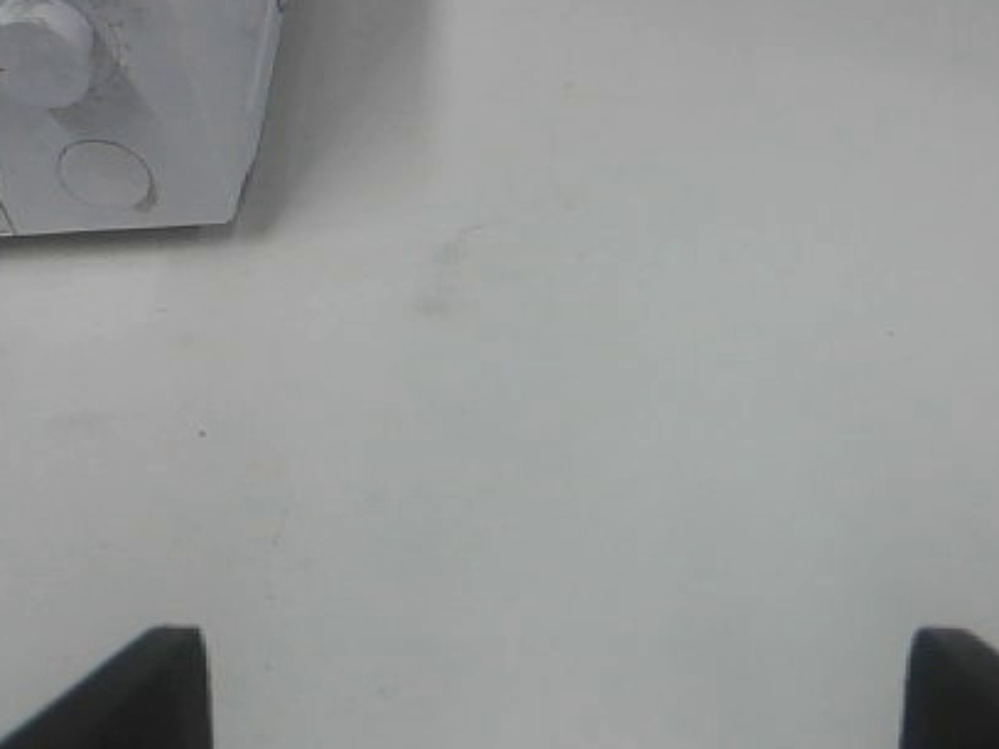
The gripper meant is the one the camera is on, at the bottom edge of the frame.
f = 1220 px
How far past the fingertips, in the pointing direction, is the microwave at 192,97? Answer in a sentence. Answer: Along where the gripper points, the separation between its tips and the microwave at 192,97 is 38.3 cm.
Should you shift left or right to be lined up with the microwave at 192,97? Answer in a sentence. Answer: Relative to the end effector, the microwave at 192,97 falls on the left.
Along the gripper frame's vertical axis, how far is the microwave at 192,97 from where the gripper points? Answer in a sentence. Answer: The tool-frame vertical offset from the gripper line to the microwave at 192,97 comes out to 1.0 cm up.
